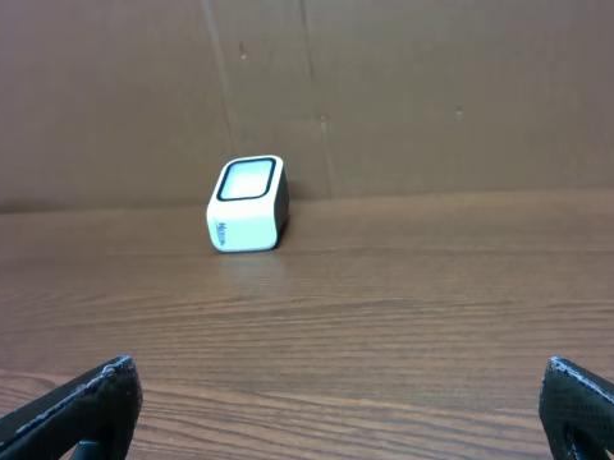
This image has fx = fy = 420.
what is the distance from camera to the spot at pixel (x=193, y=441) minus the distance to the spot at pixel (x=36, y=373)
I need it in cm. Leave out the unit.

-10.1

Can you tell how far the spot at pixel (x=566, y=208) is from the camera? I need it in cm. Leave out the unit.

50.2

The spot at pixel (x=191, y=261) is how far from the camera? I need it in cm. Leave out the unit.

55.1

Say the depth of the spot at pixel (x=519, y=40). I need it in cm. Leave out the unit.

49.4

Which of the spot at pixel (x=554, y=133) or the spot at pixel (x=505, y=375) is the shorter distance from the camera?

spot at pixel (x=505, y=375)

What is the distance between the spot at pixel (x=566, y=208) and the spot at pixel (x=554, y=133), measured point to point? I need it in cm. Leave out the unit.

10.6

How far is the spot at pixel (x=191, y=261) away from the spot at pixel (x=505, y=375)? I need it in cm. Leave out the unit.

39.6

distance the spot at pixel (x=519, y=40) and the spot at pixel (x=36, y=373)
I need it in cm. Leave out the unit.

64.2

